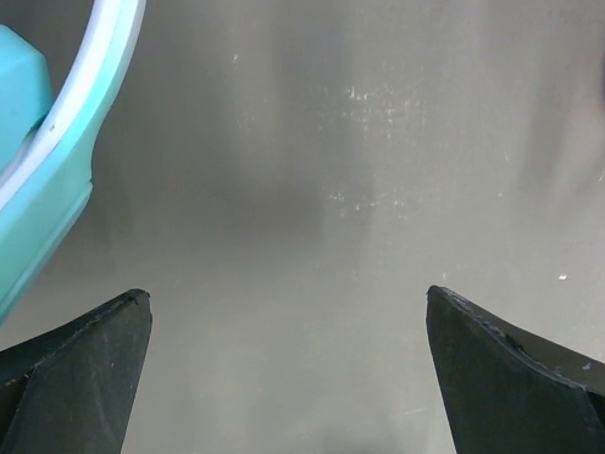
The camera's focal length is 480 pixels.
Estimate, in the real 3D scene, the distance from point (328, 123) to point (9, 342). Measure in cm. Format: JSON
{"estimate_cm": 13.1}
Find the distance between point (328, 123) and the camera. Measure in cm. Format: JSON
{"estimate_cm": 16.2}
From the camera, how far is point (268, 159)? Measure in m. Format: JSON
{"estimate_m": 0.160}
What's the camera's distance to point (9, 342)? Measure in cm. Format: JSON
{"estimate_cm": 15.6}
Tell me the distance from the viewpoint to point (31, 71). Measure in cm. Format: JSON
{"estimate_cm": 8.7}
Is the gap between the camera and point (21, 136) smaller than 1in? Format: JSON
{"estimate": false}
